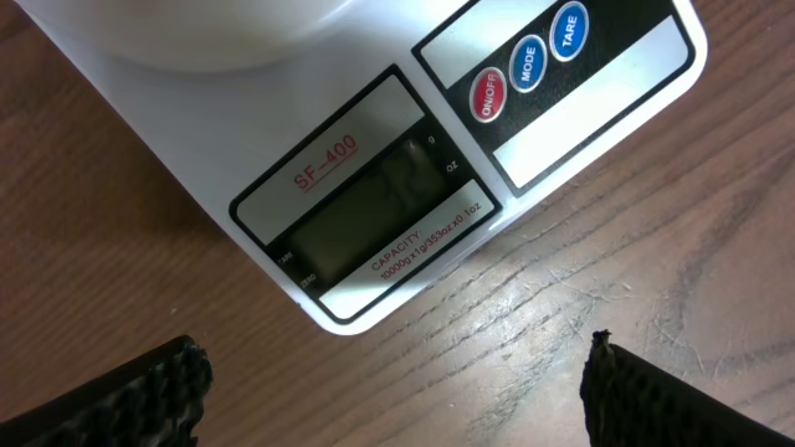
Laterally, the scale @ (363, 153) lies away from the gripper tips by 1 cm left.
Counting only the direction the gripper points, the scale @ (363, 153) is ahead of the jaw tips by 5 cm.
